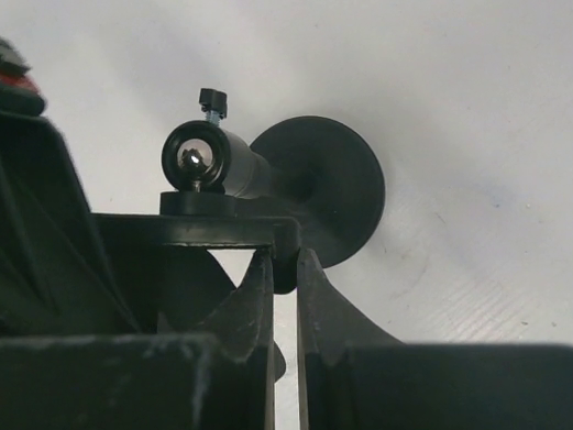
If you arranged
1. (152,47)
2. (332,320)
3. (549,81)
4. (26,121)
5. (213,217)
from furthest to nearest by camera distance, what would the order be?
(152,47) → (549,81) → (213,217) → (26,121) → (332,320)

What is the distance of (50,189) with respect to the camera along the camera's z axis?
108mm

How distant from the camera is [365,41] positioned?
1.023ft

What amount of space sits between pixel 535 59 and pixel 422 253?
148mm

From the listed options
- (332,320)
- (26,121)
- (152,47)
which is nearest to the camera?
(332,320)

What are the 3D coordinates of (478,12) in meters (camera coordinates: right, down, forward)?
(0.133, -0.139, 0.289)

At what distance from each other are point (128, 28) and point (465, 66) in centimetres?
28.5

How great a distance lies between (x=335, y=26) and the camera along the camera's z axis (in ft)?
1.047

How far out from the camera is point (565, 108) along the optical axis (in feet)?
0.887

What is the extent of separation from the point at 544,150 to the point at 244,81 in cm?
22.1

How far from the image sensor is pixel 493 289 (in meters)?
0.278

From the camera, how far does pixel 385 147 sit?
0.304 m

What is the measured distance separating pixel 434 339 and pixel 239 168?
202mm

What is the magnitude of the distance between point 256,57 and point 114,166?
154 mm

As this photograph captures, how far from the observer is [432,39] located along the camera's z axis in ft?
0.976

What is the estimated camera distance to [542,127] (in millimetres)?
274

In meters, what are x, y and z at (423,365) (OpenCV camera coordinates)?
(0.011, 0.012, 0.033)

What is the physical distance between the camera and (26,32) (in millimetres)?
413

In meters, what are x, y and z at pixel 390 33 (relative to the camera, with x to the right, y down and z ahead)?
(0.076, -0.131, 0.306)

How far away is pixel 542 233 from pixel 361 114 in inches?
5.67

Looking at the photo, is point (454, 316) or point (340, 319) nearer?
point (340, 319)

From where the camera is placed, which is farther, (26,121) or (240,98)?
(240,98)

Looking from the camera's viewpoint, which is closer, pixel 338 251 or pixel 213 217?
pixel 213 217
